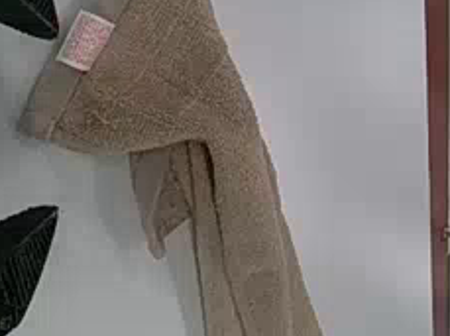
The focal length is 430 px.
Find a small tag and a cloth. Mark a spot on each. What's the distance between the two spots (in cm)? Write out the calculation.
Small tag: pixel (89, 32), depth ≈ 21.2 cm
Cloth: pixel (111, 105), depth ≈ 22.2 cm
Offset across the image ≈ 3.7 cm
Depth offset = 22.2 - 21.2 = 1.0 cm
Total distance = sqrt(offset across the image^2 + depth offset^2) = sqrt(3.7^2 + 1.0^2) = 3.8 cm
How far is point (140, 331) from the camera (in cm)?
27.8
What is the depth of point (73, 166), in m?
0.228
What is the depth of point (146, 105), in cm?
23.2
